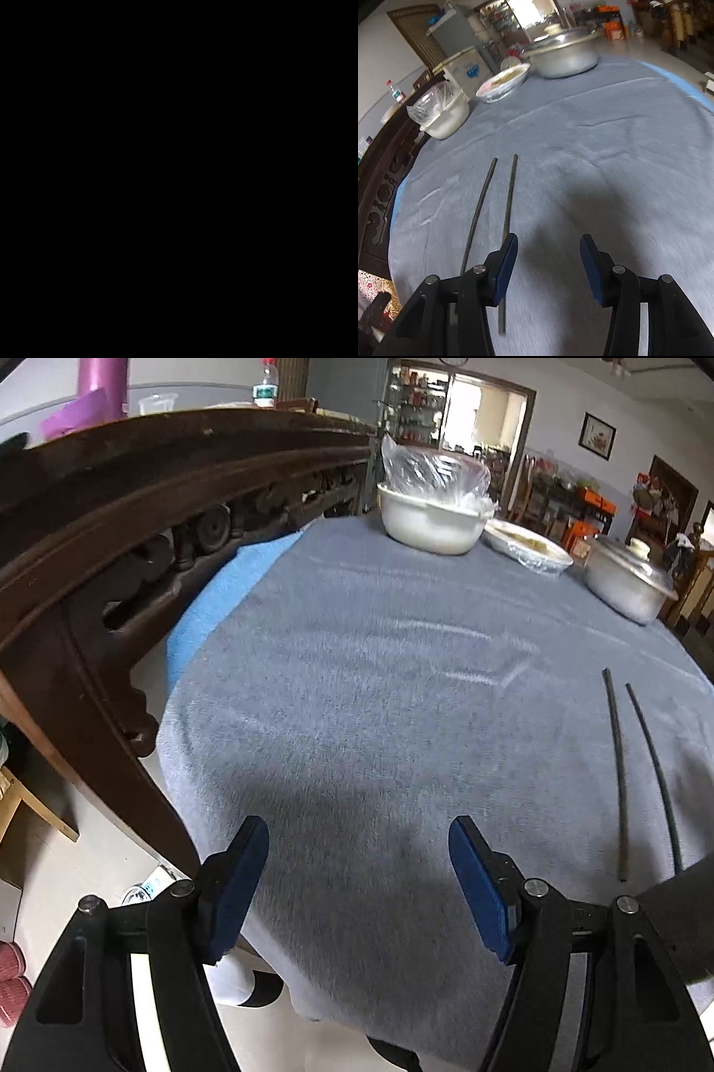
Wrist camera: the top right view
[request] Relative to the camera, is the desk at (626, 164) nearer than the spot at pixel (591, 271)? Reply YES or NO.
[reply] NO
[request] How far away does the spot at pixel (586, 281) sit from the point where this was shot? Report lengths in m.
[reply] 0.127 m
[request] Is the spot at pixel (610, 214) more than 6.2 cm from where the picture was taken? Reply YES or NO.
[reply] YES
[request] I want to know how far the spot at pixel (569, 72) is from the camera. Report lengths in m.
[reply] 0.354 m
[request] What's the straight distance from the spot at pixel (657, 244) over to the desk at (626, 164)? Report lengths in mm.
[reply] 96 mm
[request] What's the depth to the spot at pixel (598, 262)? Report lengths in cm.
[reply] 7.8 cm
